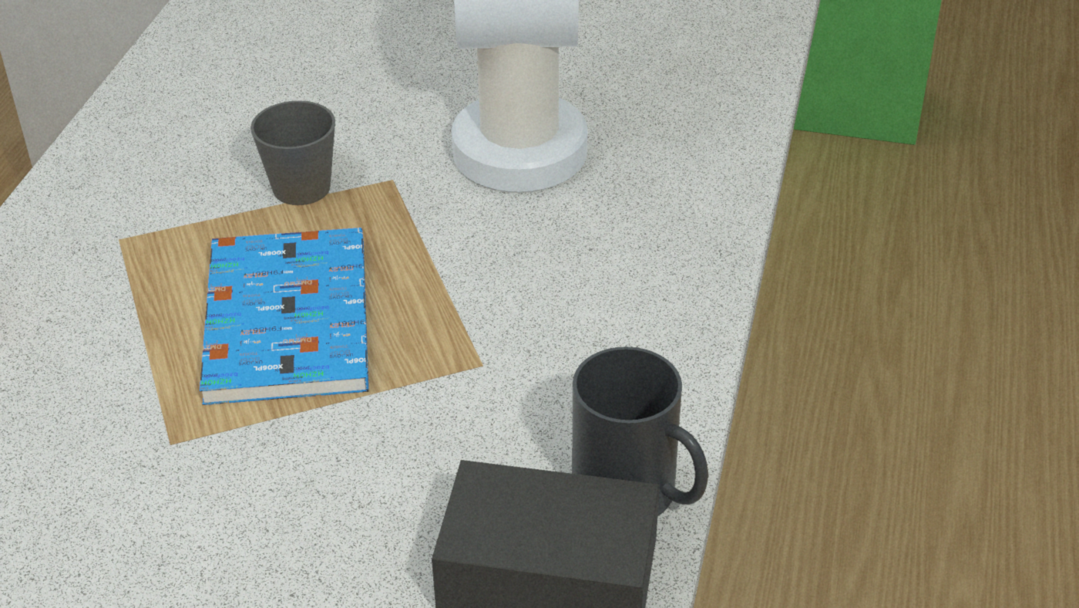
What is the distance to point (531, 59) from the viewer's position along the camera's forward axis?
146.1 centimetres

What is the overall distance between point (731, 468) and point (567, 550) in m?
1.446

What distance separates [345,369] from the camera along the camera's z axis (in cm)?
131.6

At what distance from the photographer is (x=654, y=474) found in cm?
117.7

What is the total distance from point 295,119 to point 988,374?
1.566 metres

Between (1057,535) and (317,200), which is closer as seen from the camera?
(317,200)

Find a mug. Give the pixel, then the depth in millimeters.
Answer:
[633, 442], 1146 millimeters

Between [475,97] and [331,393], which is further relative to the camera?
[475,97]

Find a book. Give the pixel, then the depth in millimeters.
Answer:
(285, 317), 1367 millimeters

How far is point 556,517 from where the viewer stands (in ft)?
3.719

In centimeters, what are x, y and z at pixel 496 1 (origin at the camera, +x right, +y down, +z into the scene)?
(-3.9, -27.3, 140.7)

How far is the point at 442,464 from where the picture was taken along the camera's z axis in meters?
1.257

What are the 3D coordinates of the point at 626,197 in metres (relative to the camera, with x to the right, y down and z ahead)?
(0.085, -0.104, 1.522)

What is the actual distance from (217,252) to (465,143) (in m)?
0.267

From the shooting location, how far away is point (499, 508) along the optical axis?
1141 mm

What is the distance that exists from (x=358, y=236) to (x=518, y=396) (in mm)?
247

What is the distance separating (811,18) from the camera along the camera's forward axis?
5.808ft

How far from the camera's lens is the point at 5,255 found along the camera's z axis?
146.3 cm

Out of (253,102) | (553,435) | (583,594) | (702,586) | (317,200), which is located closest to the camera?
(583,594)
